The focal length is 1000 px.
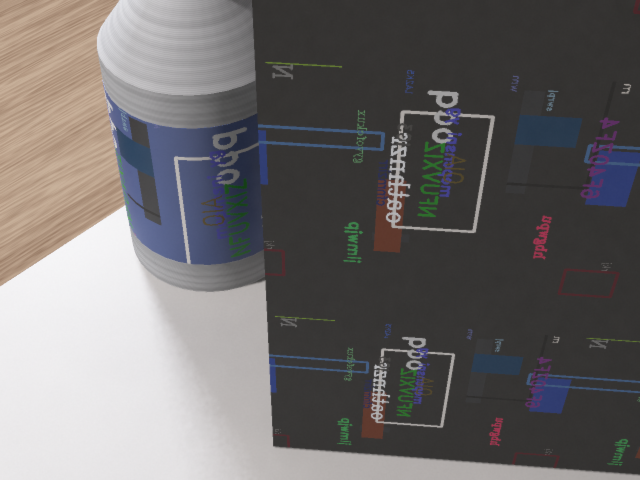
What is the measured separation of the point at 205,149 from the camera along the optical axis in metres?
0.327

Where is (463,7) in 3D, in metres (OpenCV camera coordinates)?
(0.029, -0.048, 0.206)

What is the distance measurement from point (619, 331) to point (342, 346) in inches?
3.03

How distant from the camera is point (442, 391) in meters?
0.300

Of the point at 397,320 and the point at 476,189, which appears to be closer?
the point at 476,189

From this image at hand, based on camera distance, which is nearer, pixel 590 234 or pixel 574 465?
pixel 590 234

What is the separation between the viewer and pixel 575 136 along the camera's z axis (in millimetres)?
227

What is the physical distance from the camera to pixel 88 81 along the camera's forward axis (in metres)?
1.745

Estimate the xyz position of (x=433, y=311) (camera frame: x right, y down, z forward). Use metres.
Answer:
(0.031, 0.020, 0.274)

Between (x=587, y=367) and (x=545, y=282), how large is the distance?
1.52 inches

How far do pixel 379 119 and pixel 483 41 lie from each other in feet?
0.100

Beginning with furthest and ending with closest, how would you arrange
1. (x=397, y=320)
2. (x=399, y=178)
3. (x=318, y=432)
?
(x=318, y=432) > (x=397, y=320) > (x=399, y=178)

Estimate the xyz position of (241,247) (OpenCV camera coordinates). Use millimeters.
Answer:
(-28, 3, 364)

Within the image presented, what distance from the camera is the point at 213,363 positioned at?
35.4cm

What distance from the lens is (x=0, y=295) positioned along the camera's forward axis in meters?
0.375

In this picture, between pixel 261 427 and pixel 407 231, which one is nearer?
pixel 407 231

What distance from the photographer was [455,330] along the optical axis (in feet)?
0.917

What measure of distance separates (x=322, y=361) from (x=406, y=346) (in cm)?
2.6

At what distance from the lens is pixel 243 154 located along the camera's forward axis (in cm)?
33.4

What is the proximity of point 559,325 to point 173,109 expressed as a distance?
135mm

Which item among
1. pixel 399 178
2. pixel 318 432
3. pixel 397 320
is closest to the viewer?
pixel 399 178

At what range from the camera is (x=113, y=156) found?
5.275 ft

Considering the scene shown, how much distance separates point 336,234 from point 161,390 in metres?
0.119
